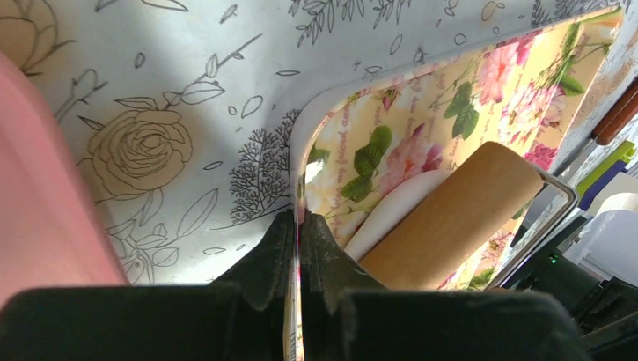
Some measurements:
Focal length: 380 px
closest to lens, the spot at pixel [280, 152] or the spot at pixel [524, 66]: the spot at pixel [280, 152]
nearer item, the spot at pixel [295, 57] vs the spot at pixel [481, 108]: the spot at pixel [295, 57]
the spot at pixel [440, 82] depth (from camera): 16 cm
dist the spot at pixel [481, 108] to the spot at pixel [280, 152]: 11 cm
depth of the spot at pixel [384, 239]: 18 cm
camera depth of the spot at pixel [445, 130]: 18 cm
